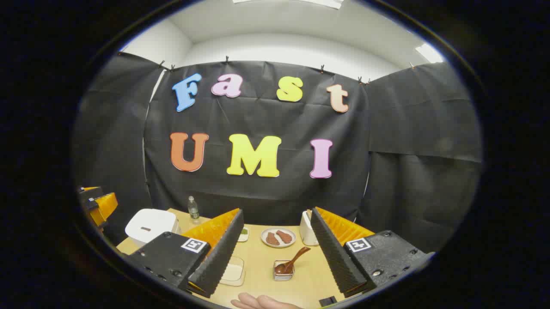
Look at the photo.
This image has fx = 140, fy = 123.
[INFO] range to the spot at column 384, row 109: 82.3 cm
[INFO] camera depth of the spot at column 348, row 121: 98.8 cm
[INFO] the spot at column 271, row 205 depth from viewpoint: 94.6 cm
[INFO] camera-to-spot at column 325, row 137 distance: 98.9 cm
[INFO] the spot at column 374, row 140 distance from lens: 92.6 cm
[INFO] the spot at column 272, row 133 distance from viewpoint: 99.0 cm
